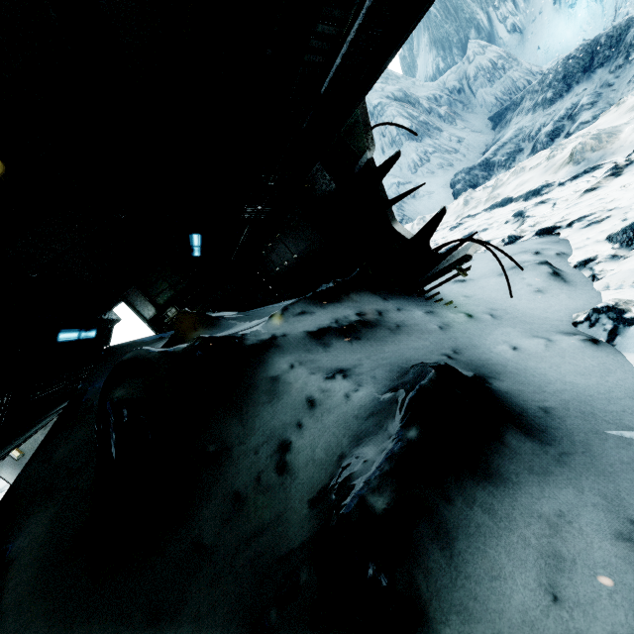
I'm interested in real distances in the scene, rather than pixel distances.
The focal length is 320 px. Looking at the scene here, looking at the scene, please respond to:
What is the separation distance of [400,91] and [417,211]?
37.2 feet

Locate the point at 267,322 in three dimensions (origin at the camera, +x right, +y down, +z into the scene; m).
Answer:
(-0.38, 0.04, 2.45)

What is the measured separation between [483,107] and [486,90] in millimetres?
1256

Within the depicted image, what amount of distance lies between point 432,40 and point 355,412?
49.6m

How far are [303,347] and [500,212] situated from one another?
9560 mm

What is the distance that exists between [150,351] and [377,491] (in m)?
1.66

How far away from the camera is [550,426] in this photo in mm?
1581

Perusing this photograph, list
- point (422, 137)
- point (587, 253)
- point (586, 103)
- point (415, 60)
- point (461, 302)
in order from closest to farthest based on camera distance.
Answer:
point (461, 302) → point (587, 253) → point (586, 103) → point (422, 137) → point (415, 60)

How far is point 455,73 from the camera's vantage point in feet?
85.9

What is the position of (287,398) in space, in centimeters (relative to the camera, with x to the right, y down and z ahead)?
(-16, 46, 179)

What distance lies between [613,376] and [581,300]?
1282 millimetres

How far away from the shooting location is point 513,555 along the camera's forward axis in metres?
0.97

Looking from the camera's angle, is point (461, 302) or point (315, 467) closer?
point (315, 467)

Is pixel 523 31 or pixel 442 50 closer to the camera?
pixel 523 31

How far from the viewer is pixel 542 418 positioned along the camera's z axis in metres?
1.64

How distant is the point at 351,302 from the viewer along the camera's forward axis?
2.81 m

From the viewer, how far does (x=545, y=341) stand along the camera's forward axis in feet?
7.98

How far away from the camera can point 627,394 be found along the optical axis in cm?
190

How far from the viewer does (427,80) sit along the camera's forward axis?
38500 mm

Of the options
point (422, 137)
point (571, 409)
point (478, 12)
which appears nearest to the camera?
point (571, 409)

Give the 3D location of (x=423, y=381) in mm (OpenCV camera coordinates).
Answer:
(447, 272, 1331)

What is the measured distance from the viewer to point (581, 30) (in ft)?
83.5

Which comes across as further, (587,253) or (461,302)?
(587,253)
